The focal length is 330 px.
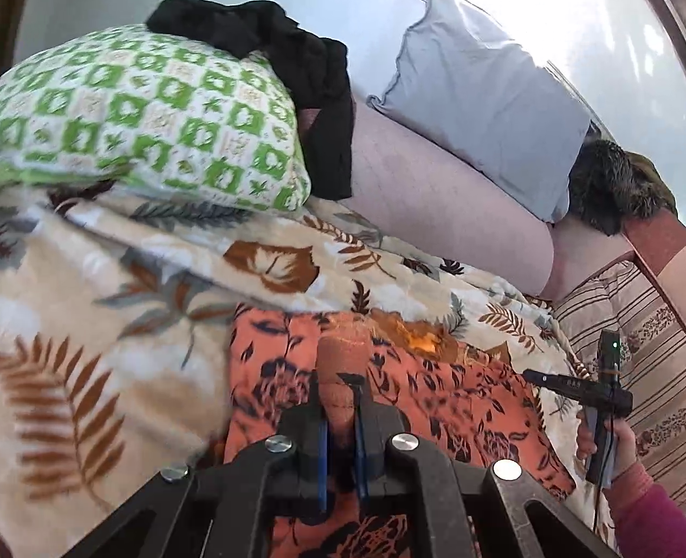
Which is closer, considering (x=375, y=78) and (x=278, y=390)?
(x=278, y=390)

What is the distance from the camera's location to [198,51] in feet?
1.120

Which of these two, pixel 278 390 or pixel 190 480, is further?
pixel 278 390

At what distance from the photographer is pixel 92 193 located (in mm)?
331

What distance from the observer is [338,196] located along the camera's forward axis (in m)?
0.554

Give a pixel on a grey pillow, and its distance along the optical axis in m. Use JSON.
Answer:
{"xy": [487, 99], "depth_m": 0.619}

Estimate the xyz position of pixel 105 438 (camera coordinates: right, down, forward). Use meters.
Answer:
(-0.182, 0.121, 0.185)

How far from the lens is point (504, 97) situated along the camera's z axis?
0.621 meters

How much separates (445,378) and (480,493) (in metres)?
0.370

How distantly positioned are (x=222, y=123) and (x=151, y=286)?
20.5 cm

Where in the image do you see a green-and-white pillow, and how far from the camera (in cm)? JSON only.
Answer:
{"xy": [135, 115], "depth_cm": 28.4}

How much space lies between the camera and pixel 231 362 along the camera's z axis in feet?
0.955

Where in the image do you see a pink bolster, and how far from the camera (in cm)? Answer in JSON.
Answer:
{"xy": [444, 213], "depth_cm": 63.1}

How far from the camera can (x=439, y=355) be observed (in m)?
0.455

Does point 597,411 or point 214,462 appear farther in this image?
point 597,411

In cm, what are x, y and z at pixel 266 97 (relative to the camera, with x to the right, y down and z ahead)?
(-10.1, -24.5, 39.1)

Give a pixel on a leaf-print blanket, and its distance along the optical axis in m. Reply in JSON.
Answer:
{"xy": [65, 300], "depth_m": 0.241}

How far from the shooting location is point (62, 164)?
0.260m

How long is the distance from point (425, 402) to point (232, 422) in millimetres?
213

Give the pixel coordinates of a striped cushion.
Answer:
(661, 365)

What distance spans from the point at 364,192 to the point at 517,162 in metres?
0.440

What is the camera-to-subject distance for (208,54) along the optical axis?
0.350m
